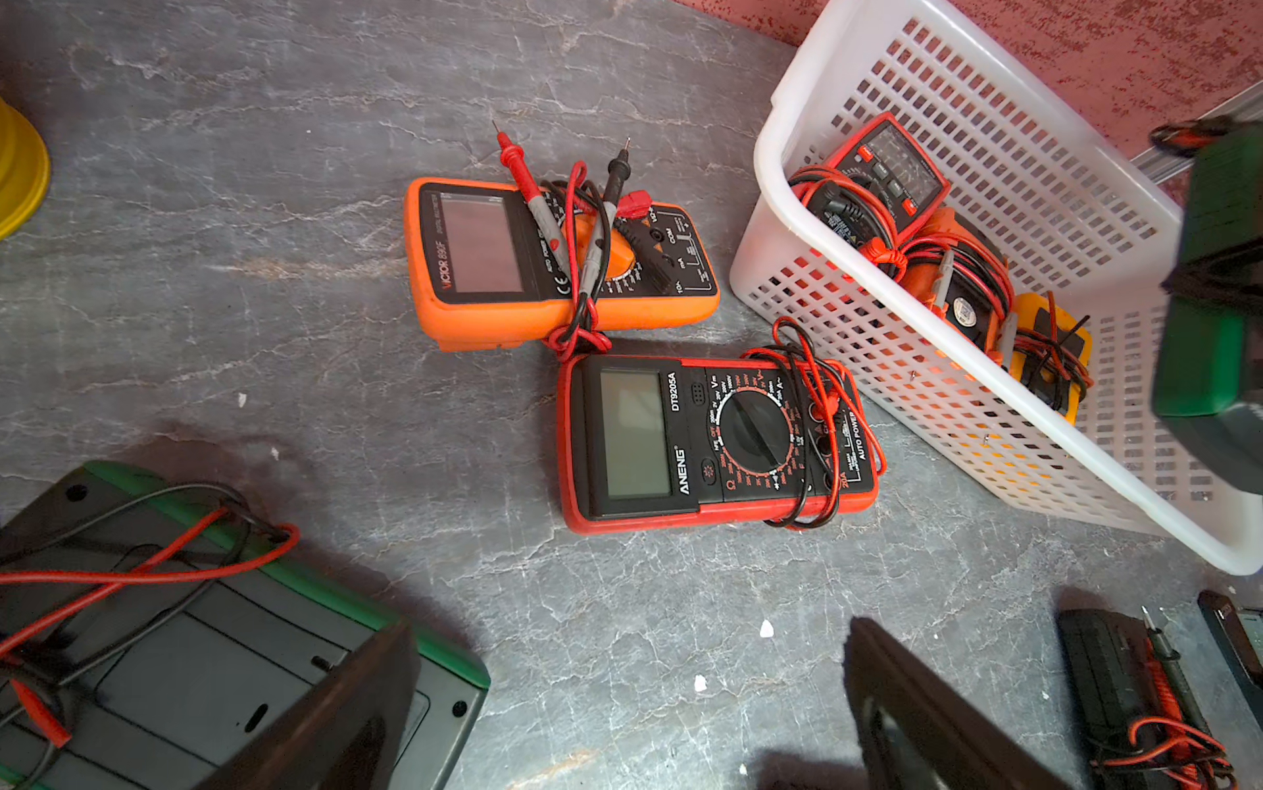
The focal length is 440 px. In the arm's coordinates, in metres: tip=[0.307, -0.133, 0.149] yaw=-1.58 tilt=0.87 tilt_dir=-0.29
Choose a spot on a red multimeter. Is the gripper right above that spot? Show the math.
Red multimeter: pixel (686, 446)
Where the gripper would land: (537, 599)
Offset right in the picture ≈ 0.068 m
Offset up in the picture ≈ 0.070 m
Picture right, in the arm's axes = (cos(yaw), sin(yaw)) = (cos(-1.58), sin(-1.58)) = (-0.009, -1.000)
Picture up, in the arm's axes = (-sin(yaw), cos(yaw)) = (1.000, -0.009)
Move = offset right · picture right + offset up · picture up = 0.068 · (-0.009, -1.000) + 0.070 · (1.000, -0.009) = (0.069, -0.069) m
Goal = tip + move = (0.307, -0.133) + (0.069, -0.069) = (0.376, -0.202) m
Distance to move = √(0.069² + (-0.069)²) = 0.098 m
Lined up (within 0.02 m)? 0.098 ≥ 0.02, so no
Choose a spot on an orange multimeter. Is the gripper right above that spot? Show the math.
Orange multimeter: pixel (489, 278)
Where the gripper would land: (537, 599)
Offset right in the picture ≈ -0.038 m
Offset up in the picture ≈ 0.135 m
Picture right, in the arm's axes = (cos(yaw), sin(yaw)) = (cos(-1.58), sin(-1.58)) = (-0.009, -1.000)
Picture up, in the arm's axes = (-sin(yaw), cos(yaw)) = (1.000, -0.009)
Move = offset right · picture right + offset up · picture up = -0.038 · (-0.009, -1.000) + 0.135 · (1.000, -0.009) = (0.135, 0.037) m
Goal = tip + move = (0.307, -0.133) + (0.135, 0.037) = (0.442, -0.096) m
Distance to move = √(0.135² + 0.037²) = 0.140 m
Lined up (within 0.02 m)? 0.140 ≥ 0.02, so no
